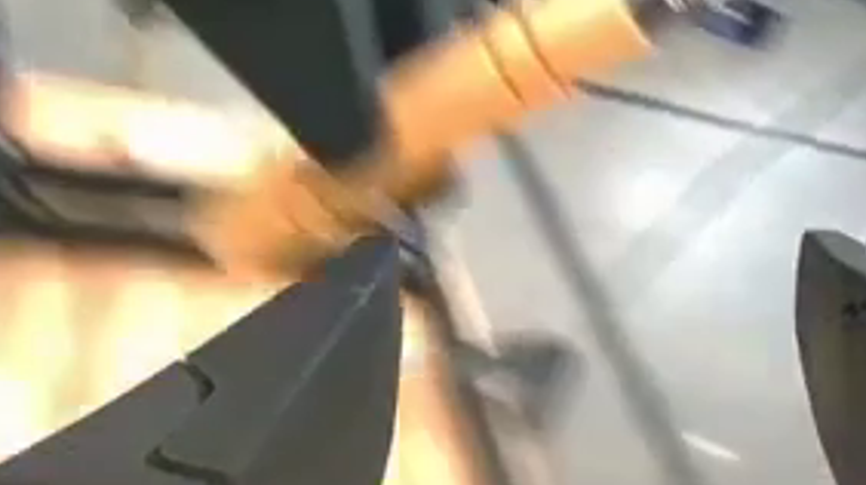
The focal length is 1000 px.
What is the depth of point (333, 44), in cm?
17.6
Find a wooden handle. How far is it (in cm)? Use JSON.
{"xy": [505, 69], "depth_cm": 16.6}
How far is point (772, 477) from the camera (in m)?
2.137
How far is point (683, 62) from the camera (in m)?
4.083
